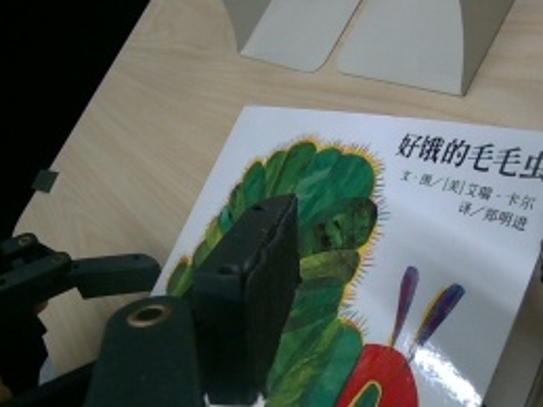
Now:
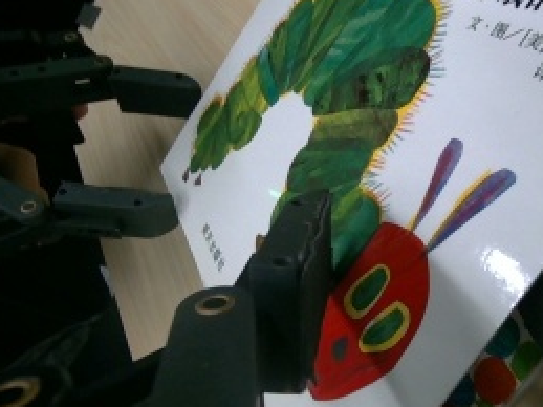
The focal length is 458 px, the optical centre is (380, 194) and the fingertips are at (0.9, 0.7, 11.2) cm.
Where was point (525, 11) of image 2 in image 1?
[441, 165]
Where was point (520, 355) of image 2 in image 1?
out of view
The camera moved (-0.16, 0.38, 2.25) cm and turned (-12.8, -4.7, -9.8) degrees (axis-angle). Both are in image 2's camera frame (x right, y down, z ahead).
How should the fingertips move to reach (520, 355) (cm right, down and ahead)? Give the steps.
Match in image 1: out of view, so can't triangulate
Estimated depth ≈ 9.1 cm
Right of the camera = (x − centre x) × depth ÷ focal length = (520 − 380) × 9.1 ÷ 458 = 2.8 cm
Down from the camera = (y − centre y) × depth ÷ focal length = (355 − 194) × 9.1 ÷ 458 = 3.2 cm
From the fingertips = (right, down, depth) − fingertips = (2.8, 3.2, 9.1) − (0.9, 0.7, 11.2) = (1.9, 2.5, -2.1) cm
Between the fingers? maybe
